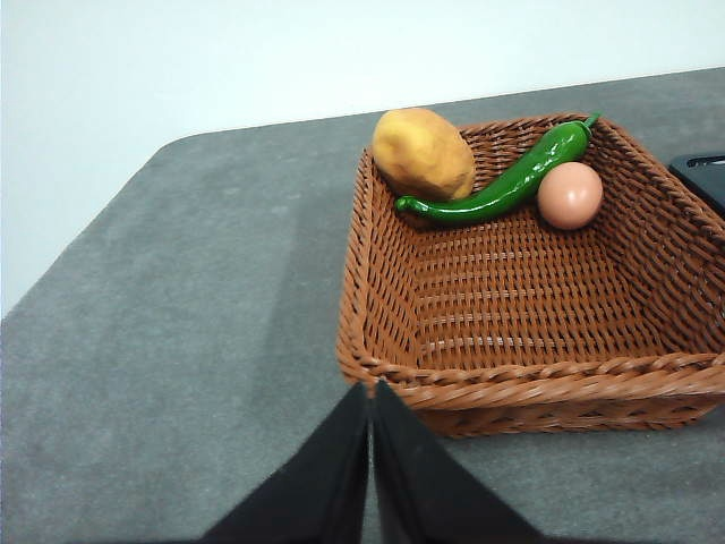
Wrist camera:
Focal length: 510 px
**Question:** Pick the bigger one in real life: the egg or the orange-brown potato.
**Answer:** orange-brown potato

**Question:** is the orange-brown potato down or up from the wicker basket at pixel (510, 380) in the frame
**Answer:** up

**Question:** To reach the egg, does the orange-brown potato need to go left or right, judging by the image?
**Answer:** right

